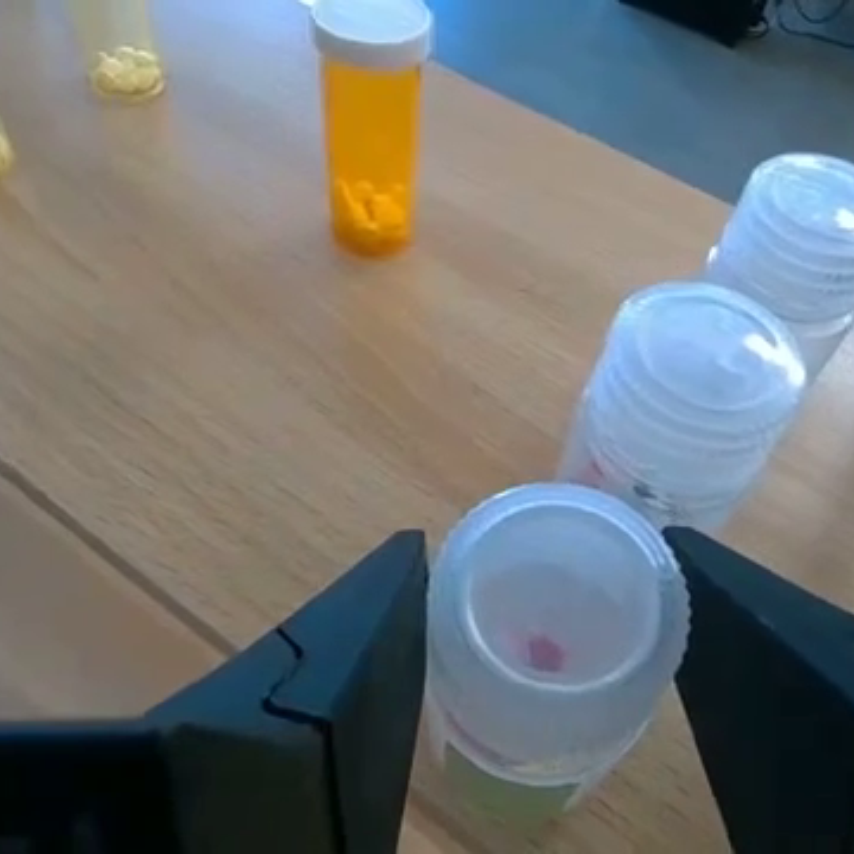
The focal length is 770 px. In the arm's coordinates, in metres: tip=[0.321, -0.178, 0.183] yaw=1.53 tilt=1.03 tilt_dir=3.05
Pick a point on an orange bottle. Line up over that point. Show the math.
Orange bottle: at (354, 34)
Spot straight below the gripper: (557, 558)
Error right in the image: about -0.040 m
Error up in the image: about 0.113 m
Image right, in the arm's axes = (cos(yaw), sin(yaw)) = (cos(1.53), sin(1.53)) = (0.041, 0.999)
Image up, in the arm's axes = (-sin(yaw), cos(yaw)) = (-0.999, 0.041)
Move = error right * image right + error up * image up = -0.040 * (0.041, 0.999) + 0.113 * (-0.999, 0.041) = (-0.115, -0.035) m
Target = tip + move = (0.321, -0.178) + (-0.115, -0.035) = (0.206, -0.213) m
Length of the move = sqrt((-0.115)^2 + (-0.035)^2) = 0.120 m
Already lined up (within 0.02 m)? 0.120 >= 0.02, so no
